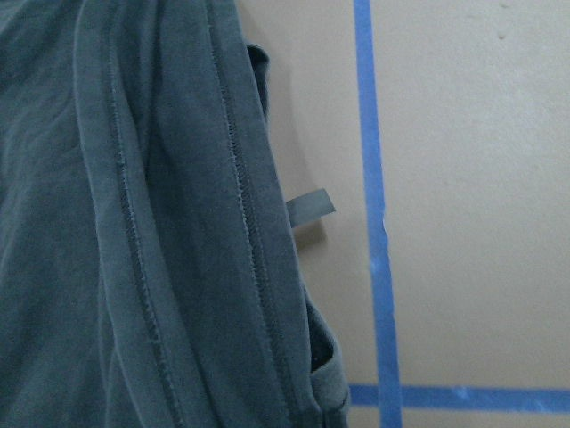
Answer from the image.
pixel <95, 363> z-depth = 0.190 m
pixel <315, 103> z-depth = 0.242 m
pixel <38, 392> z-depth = 0.191 m
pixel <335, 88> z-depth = 0.242 m
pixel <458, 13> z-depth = 0.237 m
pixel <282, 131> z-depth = 0.242 m
